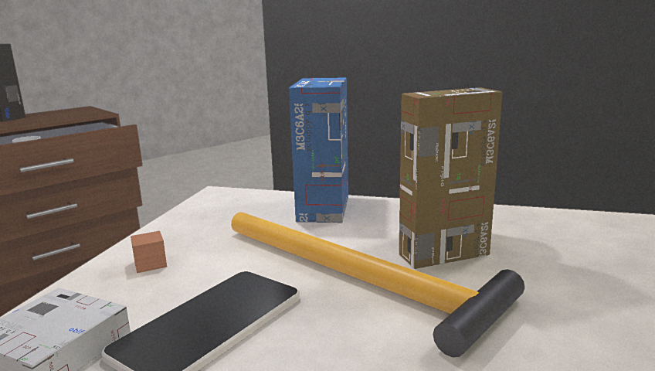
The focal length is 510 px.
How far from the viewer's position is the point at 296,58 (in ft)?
3.27

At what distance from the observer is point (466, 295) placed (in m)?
0.41

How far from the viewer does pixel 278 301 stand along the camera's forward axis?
17.50 inches

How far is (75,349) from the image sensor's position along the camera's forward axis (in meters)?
0.37

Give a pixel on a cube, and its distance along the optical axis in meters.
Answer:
(148, 251), 0.520 meters

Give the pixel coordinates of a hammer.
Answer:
(401, 282)

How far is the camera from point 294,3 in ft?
3.17

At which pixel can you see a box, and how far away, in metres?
(447, 174), 0.493 metres

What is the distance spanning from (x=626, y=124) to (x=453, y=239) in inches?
21.78

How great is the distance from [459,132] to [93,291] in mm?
380

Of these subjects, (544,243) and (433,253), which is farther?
(544,243)

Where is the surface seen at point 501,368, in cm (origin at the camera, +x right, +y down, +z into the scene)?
(12.5, 13.1, 36.5)

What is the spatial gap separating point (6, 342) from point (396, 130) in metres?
0.75

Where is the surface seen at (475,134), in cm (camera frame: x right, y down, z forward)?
(14.2, -4.9, 49.0)

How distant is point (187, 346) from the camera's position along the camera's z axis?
0.39 m

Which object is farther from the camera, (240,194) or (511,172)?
(511,172)

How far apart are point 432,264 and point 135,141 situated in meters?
1.13

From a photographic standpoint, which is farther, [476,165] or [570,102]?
[570,102]

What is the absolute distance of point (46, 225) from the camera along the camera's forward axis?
135.6cm

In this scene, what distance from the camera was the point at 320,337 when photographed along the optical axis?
0.41m
